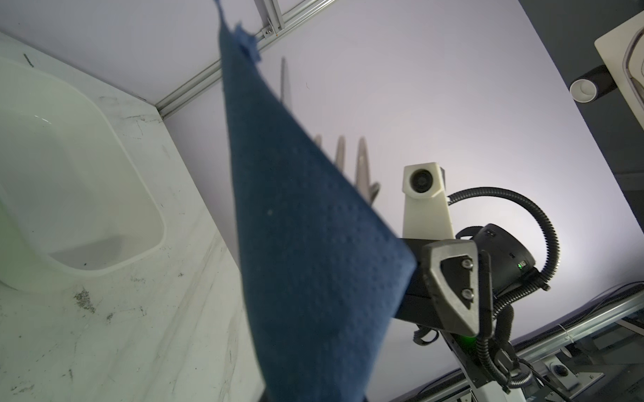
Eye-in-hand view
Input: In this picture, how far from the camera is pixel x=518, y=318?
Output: approx. 65.2 centimeters
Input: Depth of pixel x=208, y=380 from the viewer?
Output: approx. 36.8 centimeters
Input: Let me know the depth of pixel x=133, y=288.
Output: approx. 32.6 centimeters
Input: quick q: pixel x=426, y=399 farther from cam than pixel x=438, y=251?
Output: yes
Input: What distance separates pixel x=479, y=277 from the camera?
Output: approx. 20.5 centimeters
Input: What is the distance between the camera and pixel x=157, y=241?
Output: approx. 32.4 centimeters
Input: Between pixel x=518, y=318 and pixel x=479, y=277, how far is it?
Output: approx. 63.8 centimeters
